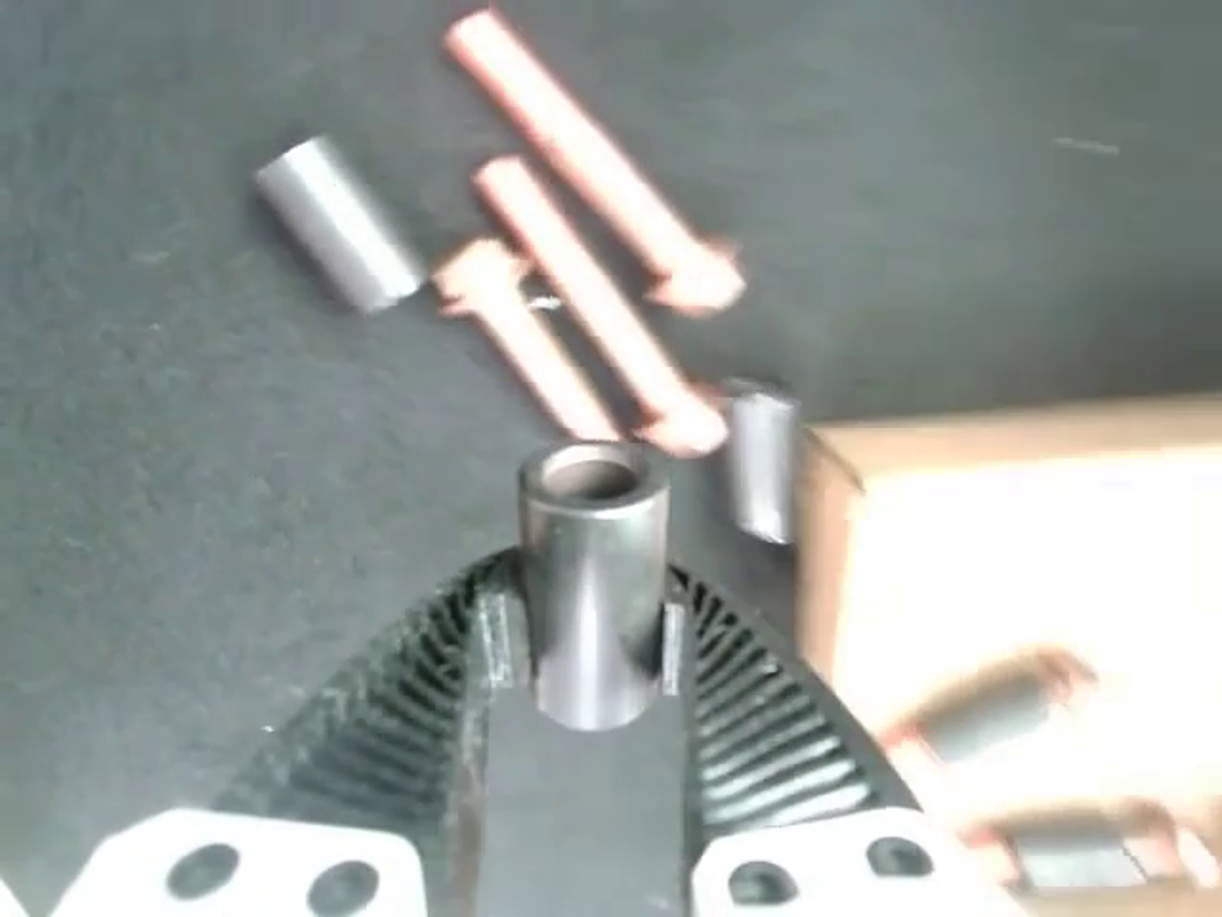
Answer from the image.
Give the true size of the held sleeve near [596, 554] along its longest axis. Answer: 0.041m
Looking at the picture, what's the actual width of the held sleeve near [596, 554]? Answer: 0.019m
